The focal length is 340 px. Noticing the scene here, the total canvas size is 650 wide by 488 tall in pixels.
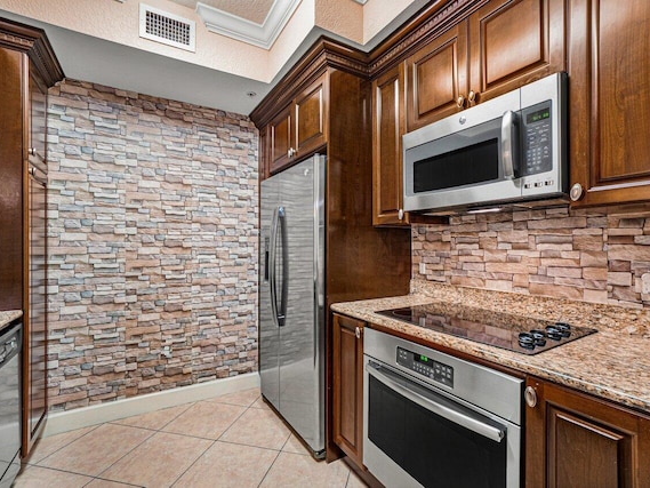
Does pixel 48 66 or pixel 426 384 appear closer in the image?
pixel 426 384

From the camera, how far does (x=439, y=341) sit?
130 cm

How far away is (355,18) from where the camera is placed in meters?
2.00

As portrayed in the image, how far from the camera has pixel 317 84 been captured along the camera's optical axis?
212 cm

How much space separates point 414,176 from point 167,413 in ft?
8.17

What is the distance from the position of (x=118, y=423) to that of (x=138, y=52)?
2481 mm

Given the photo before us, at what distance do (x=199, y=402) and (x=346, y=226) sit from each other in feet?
6.36

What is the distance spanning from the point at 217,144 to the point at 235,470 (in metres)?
2.37

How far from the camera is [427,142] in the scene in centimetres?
170

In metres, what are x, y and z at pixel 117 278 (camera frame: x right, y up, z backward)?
(-1.51, -0.25, -2.58)

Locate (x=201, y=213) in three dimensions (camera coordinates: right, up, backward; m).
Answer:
(-1.00, 0.25, -2.87)

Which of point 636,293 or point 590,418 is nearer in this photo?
point 590,418

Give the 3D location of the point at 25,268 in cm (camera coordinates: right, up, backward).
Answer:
(-164, -13, -197)

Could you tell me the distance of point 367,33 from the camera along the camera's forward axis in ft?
6.56

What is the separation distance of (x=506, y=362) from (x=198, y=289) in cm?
241

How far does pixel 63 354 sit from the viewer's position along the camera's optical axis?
2435mm

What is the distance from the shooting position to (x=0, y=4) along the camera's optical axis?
1770 millimetres

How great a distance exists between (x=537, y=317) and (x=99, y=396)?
288 centimetres

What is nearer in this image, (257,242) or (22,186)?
(22,186)

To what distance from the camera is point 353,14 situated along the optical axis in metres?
1.99

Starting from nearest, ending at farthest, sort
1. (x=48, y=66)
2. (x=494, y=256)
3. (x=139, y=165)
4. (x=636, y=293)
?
1. (x=636, y=293)
2. (x=494, y=256)
3. (x=48, y=66)
4. (x=139, y=165)

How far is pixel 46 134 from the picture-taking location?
93.8 inches

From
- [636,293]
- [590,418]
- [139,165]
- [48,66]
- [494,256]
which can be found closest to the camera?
[590,418]
